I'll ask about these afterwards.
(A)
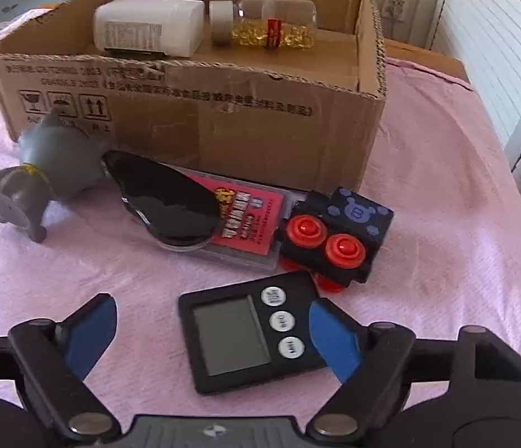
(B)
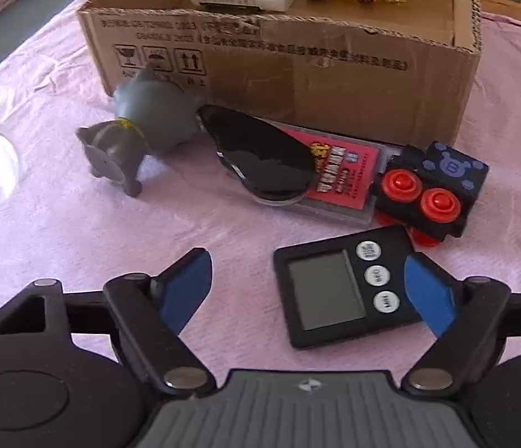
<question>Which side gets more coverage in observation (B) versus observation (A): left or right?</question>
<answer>left</answer>
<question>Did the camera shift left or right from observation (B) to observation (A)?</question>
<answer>right</answer>
